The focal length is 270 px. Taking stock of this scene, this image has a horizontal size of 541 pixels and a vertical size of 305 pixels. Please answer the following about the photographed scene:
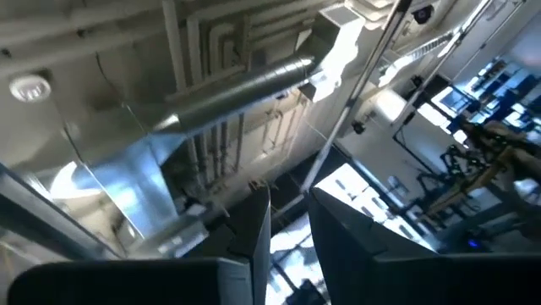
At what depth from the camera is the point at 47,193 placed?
5.495ft

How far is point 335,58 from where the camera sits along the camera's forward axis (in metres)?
2.76

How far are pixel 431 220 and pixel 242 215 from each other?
13.114 ft

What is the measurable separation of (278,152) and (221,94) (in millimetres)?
2250

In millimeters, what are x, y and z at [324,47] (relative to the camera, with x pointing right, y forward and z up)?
(522, 2629, 997)

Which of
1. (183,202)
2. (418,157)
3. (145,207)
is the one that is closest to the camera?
(145,207)

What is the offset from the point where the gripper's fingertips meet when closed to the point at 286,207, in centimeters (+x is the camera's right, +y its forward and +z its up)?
(28.5, 459.8, -91.9)

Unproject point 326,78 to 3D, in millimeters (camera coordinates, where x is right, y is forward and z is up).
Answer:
(612, 2951, 790)

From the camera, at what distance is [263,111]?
3.31 metres

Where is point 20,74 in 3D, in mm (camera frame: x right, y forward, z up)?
(-1330, 1456, 411)

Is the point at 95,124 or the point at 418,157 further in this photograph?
the point at 418,157

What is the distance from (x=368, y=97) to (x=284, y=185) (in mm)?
2083

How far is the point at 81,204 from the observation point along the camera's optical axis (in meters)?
2.60

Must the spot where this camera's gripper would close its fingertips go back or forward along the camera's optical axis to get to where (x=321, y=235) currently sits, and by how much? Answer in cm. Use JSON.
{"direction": "back", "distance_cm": 1.8}

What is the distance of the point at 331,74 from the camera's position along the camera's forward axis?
295.2cm

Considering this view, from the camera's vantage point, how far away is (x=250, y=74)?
7.892ft

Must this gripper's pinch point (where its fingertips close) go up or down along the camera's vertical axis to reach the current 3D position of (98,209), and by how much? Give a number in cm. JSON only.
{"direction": "down", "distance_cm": 56.8}

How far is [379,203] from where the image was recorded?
4.13 m

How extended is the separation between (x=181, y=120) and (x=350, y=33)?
1.75 meters

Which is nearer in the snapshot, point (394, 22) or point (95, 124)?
point (95, 124)

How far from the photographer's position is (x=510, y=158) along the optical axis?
105.48 inches

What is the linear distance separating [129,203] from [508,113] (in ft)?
18.10

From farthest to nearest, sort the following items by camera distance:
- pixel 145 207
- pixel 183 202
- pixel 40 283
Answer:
pixel 183 202
pixel 145 207
pixel 40 283

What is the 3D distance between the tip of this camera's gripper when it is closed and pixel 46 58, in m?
1.91

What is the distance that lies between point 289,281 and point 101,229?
2558mm

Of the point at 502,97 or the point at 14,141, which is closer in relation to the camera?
the point at 14,141

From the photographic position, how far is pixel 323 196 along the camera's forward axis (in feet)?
0.31
